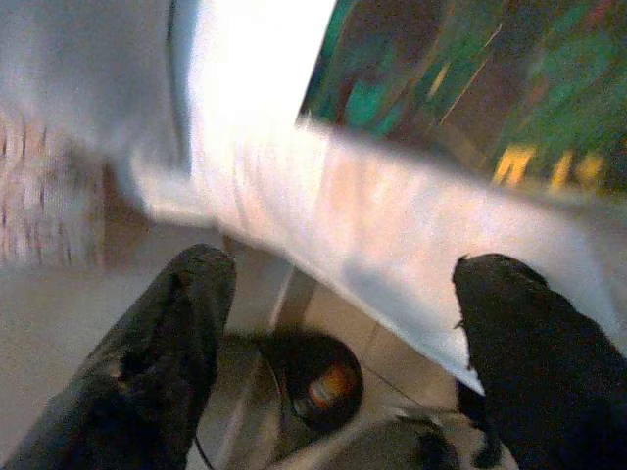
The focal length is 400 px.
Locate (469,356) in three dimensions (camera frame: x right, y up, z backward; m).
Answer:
(0.039, -0.031, -0.099)

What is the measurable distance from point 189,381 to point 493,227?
8.6 cm

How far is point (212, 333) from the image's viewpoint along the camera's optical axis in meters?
0.081

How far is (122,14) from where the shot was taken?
197 millimetres

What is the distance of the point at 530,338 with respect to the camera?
72mm

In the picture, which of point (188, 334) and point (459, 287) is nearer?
point (188, 334)

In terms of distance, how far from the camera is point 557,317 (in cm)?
7.1

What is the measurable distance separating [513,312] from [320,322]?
2.683 feet

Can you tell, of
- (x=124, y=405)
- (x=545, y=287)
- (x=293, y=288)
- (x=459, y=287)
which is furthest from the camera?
(x=293, y=288)

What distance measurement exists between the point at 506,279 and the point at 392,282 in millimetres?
72

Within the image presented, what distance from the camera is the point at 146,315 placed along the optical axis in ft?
0.223

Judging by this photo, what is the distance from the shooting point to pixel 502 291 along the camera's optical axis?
3.23 inches

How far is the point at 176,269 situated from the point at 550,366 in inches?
2.83

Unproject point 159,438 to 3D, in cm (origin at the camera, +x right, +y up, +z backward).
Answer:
(-2.4, -3.3, -6.3)

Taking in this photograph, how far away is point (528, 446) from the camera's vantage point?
0.241 ft

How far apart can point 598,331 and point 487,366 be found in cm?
2.5

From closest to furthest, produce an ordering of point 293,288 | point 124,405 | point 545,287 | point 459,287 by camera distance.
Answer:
1. point 124,405
2. point 545,287
3. point 459,287
4. point 293,288

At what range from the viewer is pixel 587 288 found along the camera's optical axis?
97mm

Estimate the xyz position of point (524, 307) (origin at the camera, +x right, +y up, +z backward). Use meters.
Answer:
(0.041, -0.015, -0.076)

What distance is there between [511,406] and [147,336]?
7.0cm

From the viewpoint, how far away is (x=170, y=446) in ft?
0.210

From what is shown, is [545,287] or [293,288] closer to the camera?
[545,287]

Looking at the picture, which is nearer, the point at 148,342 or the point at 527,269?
the point at 148,342
